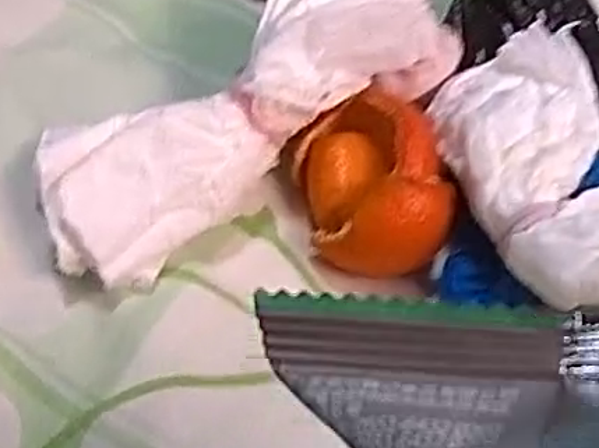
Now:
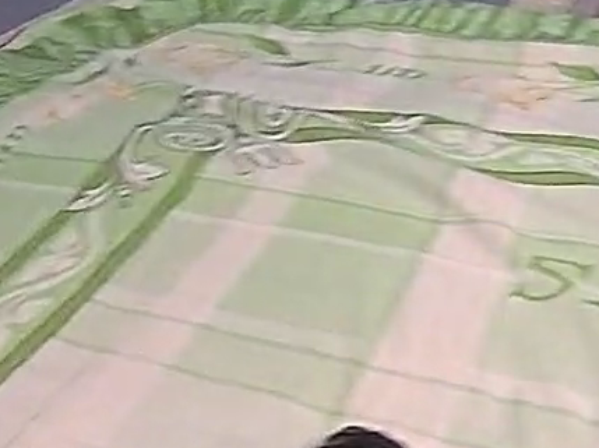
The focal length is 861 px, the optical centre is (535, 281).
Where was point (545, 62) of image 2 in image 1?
out of view
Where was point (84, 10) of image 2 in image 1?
out of view
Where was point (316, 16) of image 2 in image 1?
out of view
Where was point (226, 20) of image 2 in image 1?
out of view
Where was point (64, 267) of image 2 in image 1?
out of view
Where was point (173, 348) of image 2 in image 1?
out of view
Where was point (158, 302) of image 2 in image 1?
out of view
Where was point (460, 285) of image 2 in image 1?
out of view
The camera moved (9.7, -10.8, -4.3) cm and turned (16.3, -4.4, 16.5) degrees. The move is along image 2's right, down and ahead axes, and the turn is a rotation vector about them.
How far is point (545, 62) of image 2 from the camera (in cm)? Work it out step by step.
Same point in image 1: out of view, so can't triangulate
Estimated depth ≈ 90.4 cm
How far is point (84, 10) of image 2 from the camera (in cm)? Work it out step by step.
Same point in image 1: out of view, so can't triangulate
Estimated depth ≈ 106.3 cm
